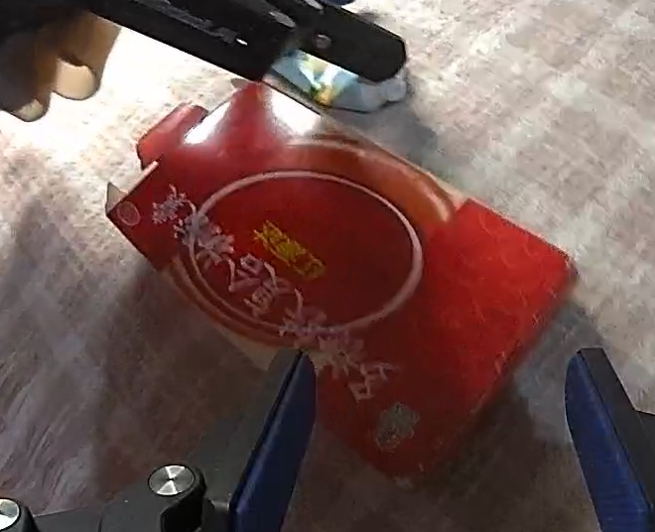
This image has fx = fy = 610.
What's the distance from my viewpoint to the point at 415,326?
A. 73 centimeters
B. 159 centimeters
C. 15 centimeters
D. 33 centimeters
C
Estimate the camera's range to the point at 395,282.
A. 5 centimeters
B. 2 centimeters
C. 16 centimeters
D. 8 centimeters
C
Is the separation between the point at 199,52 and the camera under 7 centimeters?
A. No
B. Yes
A
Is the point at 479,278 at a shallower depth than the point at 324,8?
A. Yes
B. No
A
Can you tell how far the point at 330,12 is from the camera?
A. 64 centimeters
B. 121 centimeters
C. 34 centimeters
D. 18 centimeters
D
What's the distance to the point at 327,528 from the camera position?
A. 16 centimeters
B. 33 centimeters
A
